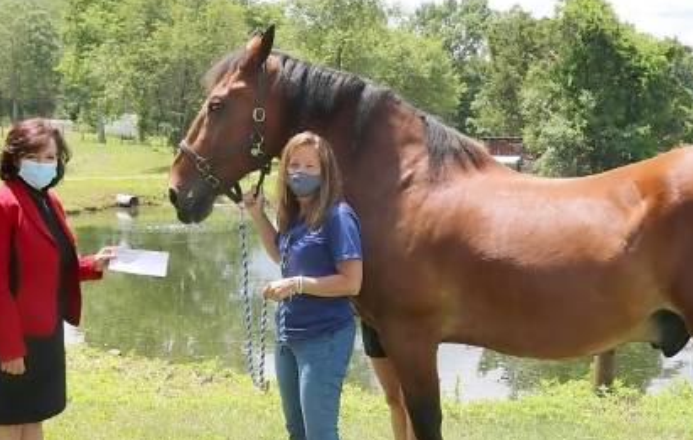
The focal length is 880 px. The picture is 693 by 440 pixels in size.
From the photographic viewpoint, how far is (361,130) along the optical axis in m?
4.78

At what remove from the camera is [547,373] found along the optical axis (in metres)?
12.7

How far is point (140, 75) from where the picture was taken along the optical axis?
1898 inches

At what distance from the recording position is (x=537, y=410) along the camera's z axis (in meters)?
7.64

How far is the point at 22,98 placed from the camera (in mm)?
77484

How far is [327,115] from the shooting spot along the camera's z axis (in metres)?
4.81

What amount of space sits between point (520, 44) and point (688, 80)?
11876 millimetres

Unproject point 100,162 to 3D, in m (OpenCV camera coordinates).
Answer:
(-12.10, -2.81, 45.01)

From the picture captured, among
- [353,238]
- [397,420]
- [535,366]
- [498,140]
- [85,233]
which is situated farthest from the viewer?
[498,140]

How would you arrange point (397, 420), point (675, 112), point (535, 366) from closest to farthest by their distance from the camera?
point (397, 420) < point (535, 366) < point (675, 112)

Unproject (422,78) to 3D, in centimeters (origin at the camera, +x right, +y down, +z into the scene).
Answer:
(498, -923, 5770)

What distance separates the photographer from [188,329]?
49.7ft

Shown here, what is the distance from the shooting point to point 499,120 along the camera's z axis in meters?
65.3

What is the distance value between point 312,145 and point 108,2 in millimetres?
56111

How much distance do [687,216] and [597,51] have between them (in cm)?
3841

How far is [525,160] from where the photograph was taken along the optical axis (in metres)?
46.5

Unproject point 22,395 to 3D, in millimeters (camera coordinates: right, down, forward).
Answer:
(-1506, 821, 4251)

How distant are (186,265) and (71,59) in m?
41.4

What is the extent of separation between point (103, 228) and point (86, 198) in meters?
6.02

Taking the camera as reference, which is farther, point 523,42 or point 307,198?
point 523,42

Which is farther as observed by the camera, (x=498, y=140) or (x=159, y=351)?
(x=498, y=140)

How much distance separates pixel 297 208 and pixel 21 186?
1294 mm

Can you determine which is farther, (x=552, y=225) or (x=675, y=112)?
(x=675, y=112)
